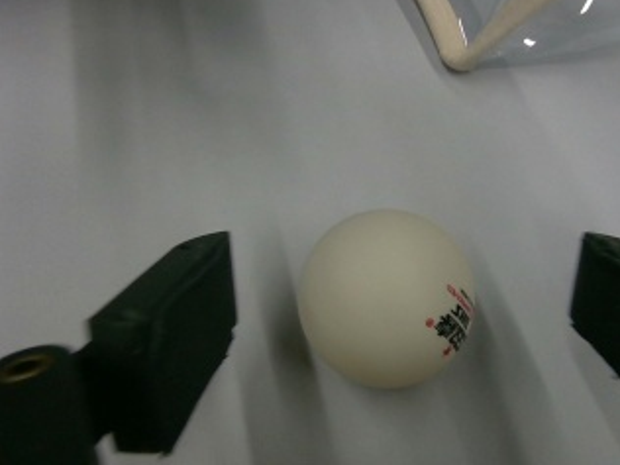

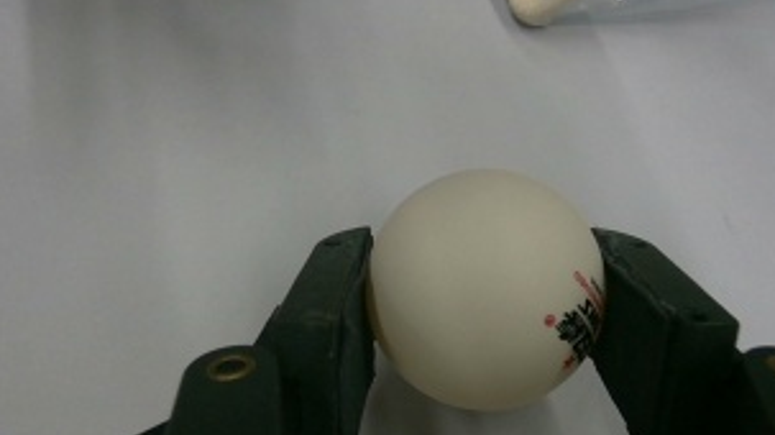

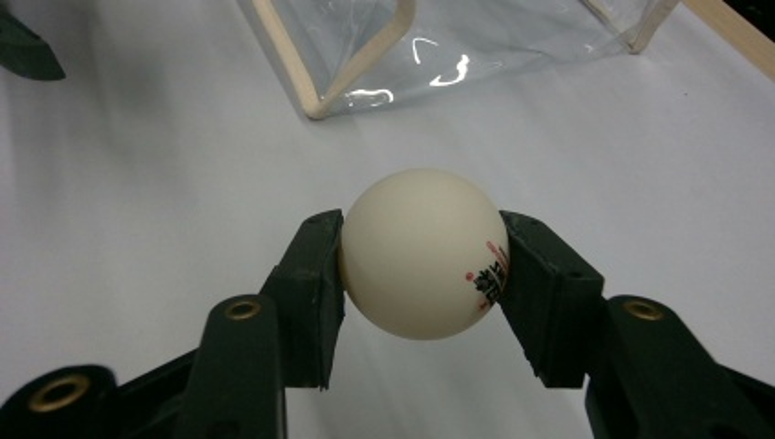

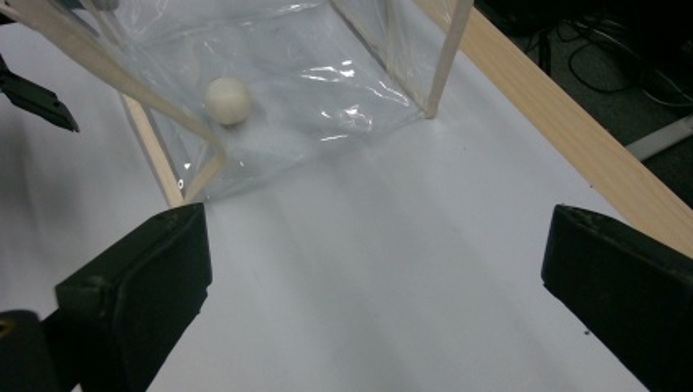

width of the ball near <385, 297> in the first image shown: 38 mm.
